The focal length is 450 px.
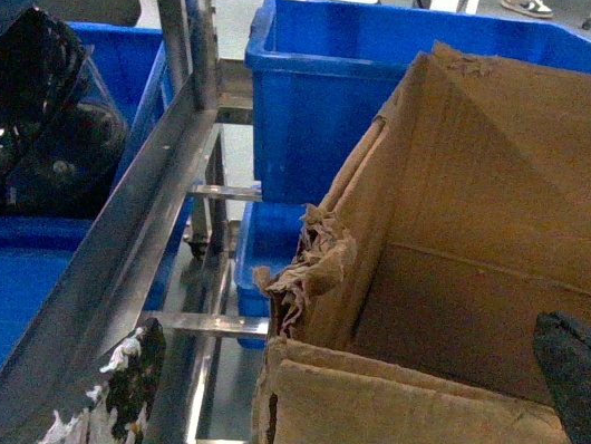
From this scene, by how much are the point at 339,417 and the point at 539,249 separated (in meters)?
0.362

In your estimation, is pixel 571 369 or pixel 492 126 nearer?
pixel 571 369

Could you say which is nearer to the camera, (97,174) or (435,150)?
(435,150)

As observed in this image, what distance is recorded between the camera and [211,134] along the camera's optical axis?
76.5 cm

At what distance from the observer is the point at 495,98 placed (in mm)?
359

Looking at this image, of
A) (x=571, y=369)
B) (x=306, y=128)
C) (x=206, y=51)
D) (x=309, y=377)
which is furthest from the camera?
(x=206, y=51)

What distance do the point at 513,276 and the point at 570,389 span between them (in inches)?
15.04

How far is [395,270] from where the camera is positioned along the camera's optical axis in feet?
1.412

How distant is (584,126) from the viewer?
35.1cm

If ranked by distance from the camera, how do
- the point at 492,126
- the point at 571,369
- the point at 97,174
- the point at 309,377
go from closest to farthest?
1. the point at 571,369
2. the point at 309,377
3. the point at 492,126
4. the point at 97,174

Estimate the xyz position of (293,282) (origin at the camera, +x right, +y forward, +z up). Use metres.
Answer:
(0.000, 0.140, -0.019)

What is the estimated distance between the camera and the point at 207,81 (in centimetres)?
79.7

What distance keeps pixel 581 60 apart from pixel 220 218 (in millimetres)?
767

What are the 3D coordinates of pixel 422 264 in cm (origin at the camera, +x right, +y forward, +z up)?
(12.4, 43.7, -4.2)

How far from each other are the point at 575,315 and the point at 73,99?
631 mm

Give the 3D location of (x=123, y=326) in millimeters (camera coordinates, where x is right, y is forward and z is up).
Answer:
(-148, 395, -90)

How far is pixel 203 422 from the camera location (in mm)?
837

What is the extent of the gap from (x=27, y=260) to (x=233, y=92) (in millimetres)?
440

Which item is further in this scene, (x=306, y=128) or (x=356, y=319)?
(x=306, y=128)

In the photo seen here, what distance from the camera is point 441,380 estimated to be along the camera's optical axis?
0.125 metres

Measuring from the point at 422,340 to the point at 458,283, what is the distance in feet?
0.262

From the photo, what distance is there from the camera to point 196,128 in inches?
29.40

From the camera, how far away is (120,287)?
0.435 meters
